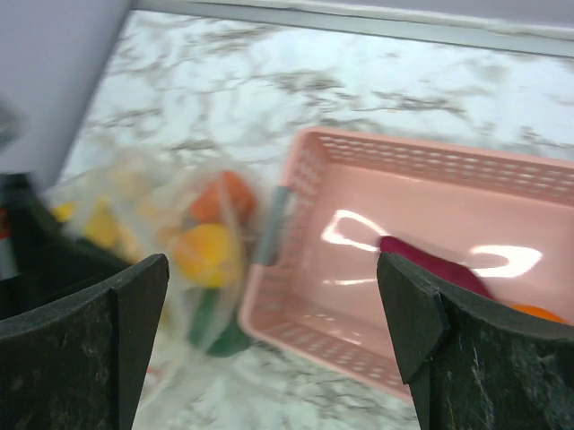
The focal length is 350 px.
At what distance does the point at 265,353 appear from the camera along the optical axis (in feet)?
1.338

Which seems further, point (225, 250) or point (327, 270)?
point (327, 270)

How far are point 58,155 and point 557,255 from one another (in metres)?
0.740

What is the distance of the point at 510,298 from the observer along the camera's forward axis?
0.327 m

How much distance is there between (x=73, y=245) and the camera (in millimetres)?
252

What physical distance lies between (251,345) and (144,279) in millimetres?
320

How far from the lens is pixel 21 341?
6.6 centimetres

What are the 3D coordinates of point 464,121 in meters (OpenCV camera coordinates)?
(0.187, -0.102, 0.374)

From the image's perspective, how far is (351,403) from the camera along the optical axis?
36.3 cm

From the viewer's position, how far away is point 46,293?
9.74 inches

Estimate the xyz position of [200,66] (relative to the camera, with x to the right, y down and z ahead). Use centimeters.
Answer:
(-13.4, -22.7, 53.2)

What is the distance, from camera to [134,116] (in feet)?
1.853

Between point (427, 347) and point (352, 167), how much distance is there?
0.321 m

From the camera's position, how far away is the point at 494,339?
0.068 m

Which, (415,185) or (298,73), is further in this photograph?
(298,73)

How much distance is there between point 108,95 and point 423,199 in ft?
1.768

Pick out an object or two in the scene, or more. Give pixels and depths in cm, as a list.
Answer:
- basket (359, 269): 38.4 cm

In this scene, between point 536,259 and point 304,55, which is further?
point 304,55
